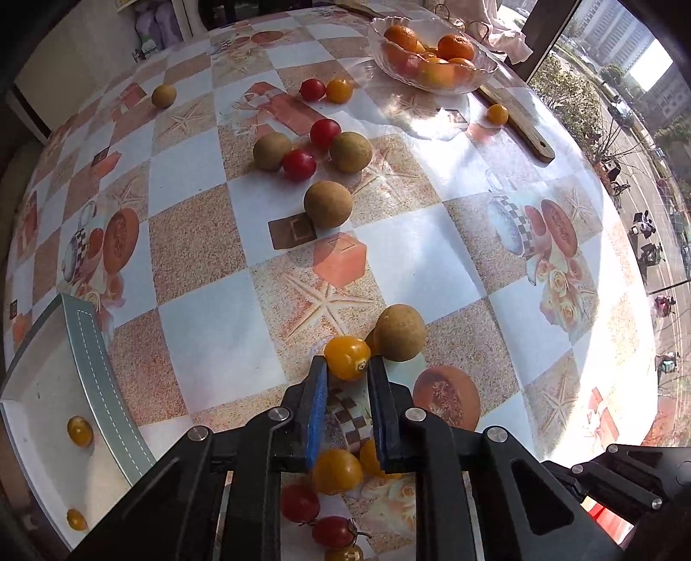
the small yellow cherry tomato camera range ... 11.2 cm
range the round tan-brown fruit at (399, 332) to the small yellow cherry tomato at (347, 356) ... 2.6 cm
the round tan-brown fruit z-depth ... 11.8 cm
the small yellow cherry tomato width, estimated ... 2.0 cm
